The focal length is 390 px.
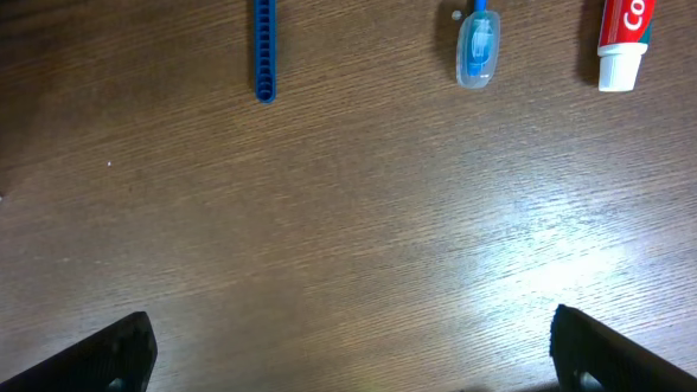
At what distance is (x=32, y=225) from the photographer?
0.773 feet

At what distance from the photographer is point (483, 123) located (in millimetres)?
231

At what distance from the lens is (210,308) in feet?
0.825

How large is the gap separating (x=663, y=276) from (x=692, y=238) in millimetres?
30

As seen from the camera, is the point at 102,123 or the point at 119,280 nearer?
the point at 102,123

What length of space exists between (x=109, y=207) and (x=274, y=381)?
15.9 centimetres

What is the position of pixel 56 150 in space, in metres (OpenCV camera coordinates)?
(-0.178, -0.027, 0.227)

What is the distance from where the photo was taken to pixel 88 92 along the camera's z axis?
0.220m

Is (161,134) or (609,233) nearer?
(161,134)

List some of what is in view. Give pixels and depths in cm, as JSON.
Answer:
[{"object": "capped toothbrush", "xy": [477, 40], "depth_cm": 19.9}, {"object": "toothpaste tube", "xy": [626, 29], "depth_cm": 20.3}]

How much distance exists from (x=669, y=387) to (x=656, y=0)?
243 mm

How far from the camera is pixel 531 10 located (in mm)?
218

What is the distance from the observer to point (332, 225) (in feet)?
0.793

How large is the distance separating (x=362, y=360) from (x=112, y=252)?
0.179 meters

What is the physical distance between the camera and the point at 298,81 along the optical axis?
0.222 meters

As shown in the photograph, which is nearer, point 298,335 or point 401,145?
point 401,145

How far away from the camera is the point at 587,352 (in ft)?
0.267

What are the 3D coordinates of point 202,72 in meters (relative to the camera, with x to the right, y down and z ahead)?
(-0.085, -0.072, 0.220)
